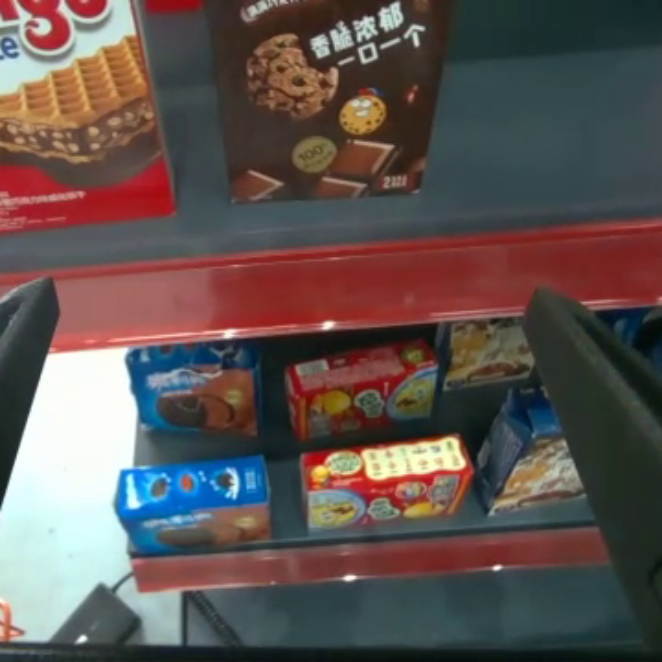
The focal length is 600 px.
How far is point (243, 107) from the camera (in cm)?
24.1
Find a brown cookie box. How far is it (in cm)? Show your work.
Pixel: (282, 107)
Opposite edges: (219, 101), (436, 101)
Apparent size = 436 - 219 = 217 px
Physical size ~ 8.8 cm
Depth = focal length * physical size / apparent size = 600 * 8.8 / 217 = 24.3 cm
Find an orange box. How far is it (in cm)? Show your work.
Pixel: (359, 388)
Opposite edges: (290, 402), (435, 376)
Apparent size = sqrt((435 - 290)**2 + (402 - 376)**2) = 147 px
Physical size ~ 15.2 cm
Depth = focal length * physical size / apparent size = 600 * 15.2 / 147 = 62.0 cm
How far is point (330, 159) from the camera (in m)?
0.265
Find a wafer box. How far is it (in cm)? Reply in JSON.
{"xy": [19, 76], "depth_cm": 22.2}
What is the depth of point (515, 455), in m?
0.528
